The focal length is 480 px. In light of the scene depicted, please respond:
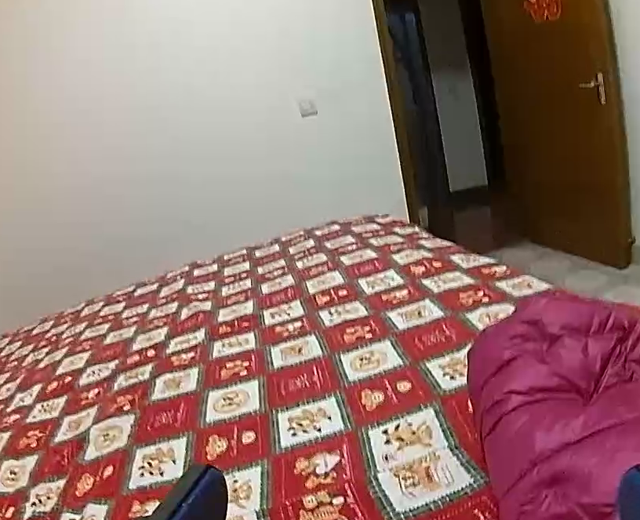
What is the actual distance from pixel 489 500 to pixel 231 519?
0.812 ft

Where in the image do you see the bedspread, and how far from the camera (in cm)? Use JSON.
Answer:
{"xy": [260, 353], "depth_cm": 78.5}

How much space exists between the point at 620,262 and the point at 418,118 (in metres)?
1.984

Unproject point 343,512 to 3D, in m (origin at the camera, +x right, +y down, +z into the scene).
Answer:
(0.014, 0.226, 0.398)

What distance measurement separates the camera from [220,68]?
214.4cm

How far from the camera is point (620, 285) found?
6.417 ft

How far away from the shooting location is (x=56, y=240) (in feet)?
6.565

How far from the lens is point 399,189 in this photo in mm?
2434

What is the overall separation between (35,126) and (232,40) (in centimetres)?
99.9

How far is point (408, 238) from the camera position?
1.209 metres

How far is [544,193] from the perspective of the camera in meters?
2.593

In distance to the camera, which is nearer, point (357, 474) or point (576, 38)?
point (357, 474)

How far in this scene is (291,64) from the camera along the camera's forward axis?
7.283 ft

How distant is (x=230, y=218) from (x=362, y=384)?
172.1cm

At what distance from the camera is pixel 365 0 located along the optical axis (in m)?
2.253

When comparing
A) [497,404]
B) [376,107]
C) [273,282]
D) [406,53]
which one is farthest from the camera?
[406,53]

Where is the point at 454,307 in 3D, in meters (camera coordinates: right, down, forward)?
(0.216, 0.076, 0.760)

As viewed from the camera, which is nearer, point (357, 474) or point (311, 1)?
point (357, 474)
